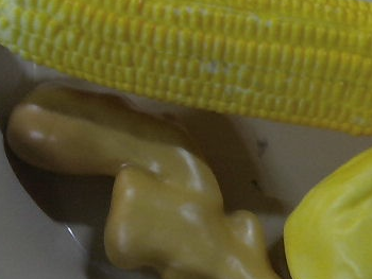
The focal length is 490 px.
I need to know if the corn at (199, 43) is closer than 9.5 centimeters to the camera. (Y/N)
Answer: N.
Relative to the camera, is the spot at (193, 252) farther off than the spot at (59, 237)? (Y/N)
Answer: N.
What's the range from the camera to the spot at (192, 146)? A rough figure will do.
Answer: 20 centimeters.
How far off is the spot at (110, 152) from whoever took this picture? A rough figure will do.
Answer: 20 centimeters.
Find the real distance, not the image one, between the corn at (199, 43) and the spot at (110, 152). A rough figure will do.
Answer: 6 centimeters.
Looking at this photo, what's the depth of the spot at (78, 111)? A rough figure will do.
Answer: 20 centimeters.
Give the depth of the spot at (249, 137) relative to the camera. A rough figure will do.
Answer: 22 centimeters.
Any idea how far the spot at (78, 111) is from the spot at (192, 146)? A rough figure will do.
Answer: 5 centimeters.
